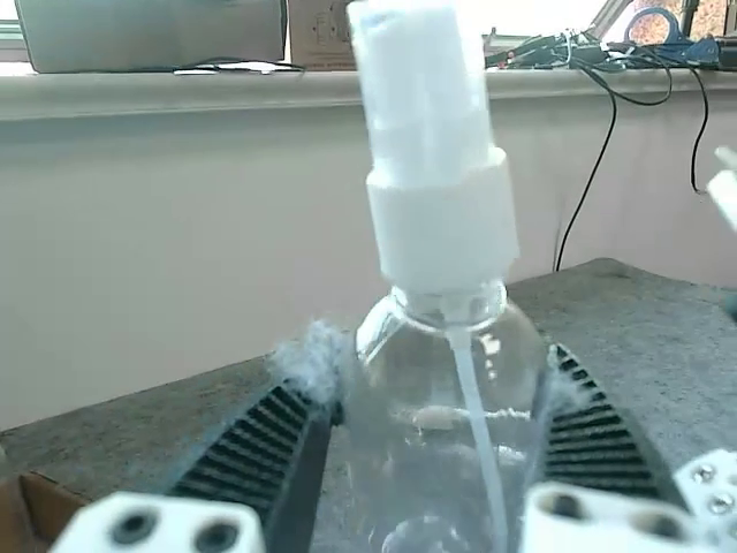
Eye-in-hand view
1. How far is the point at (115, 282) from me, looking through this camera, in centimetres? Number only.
44.2
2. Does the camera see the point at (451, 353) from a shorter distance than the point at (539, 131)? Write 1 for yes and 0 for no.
1
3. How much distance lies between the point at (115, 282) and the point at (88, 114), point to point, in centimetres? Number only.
13.7
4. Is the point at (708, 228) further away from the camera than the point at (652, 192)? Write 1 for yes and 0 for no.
1
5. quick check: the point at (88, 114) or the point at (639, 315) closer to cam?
point at (88, 114)
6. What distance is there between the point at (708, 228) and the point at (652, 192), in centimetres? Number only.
22.8
